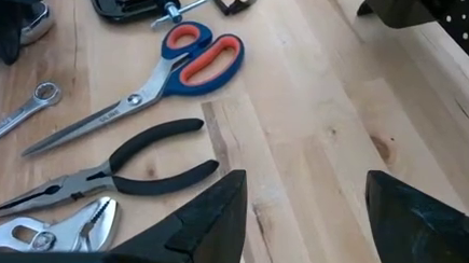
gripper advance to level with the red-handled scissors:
8.9 inches
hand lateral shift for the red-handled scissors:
3.7 inches to the left
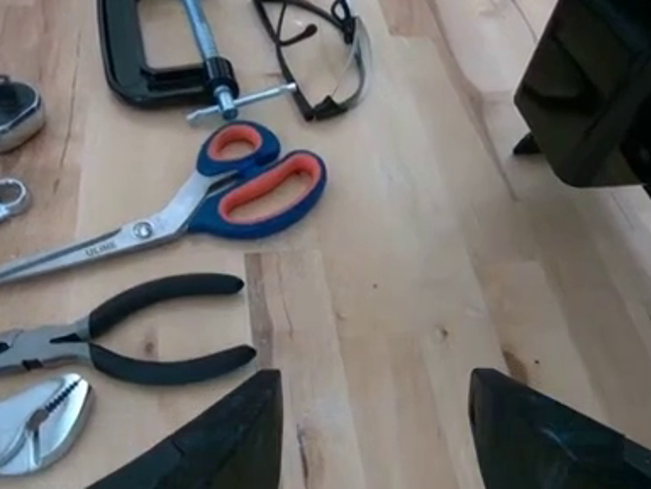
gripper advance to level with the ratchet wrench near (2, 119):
9.0 inches
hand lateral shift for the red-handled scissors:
2.7 inches to the left
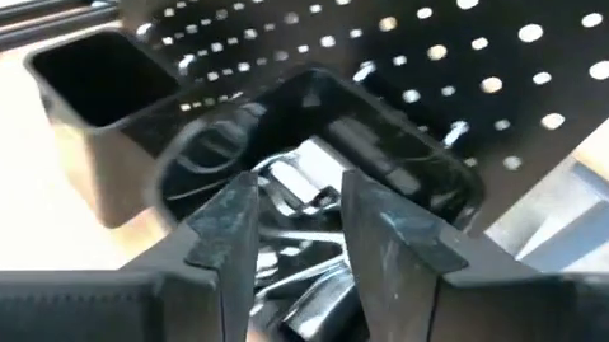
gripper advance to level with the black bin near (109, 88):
9.2 inches
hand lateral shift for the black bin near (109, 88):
5.3 inches to the left
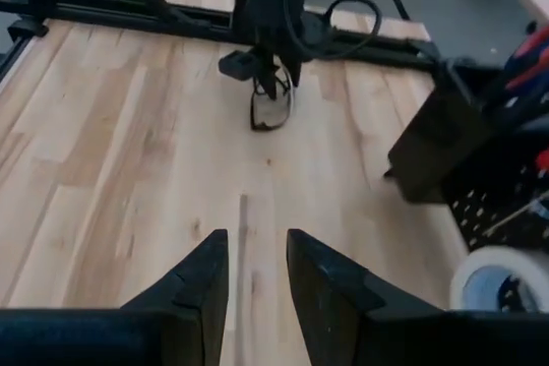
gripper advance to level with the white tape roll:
6.7 inches
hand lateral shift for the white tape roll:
9.6 inches to the right
